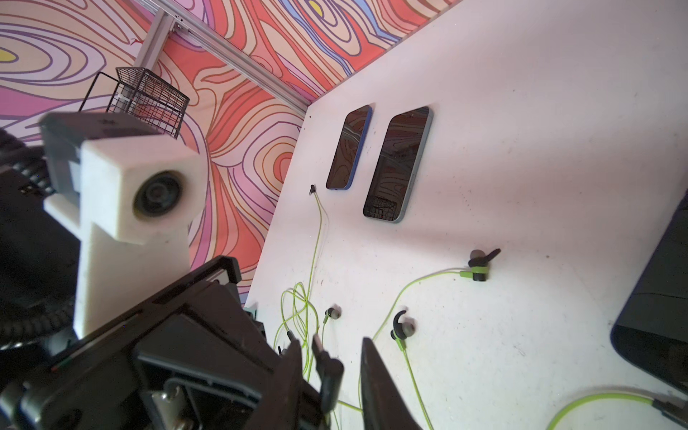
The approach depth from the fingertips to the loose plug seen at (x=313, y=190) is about 418 mm.
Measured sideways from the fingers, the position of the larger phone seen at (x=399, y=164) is 88 mm to the right.
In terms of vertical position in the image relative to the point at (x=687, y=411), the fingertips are further up.
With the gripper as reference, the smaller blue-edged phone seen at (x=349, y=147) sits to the right.
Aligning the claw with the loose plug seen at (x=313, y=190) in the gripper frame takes 45 mm to the left and 98 mm down.
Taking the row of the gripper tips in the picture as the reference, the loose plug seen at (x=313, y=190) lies above it.
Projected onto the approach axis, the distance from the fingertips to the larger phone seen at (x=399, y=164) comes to 260 mm.
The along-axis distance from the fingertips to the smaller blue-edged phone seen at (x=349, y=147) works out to 386 mm.
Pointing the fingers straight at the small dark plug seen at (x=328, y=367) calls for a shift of 2 mm to the left and 3 mm down.
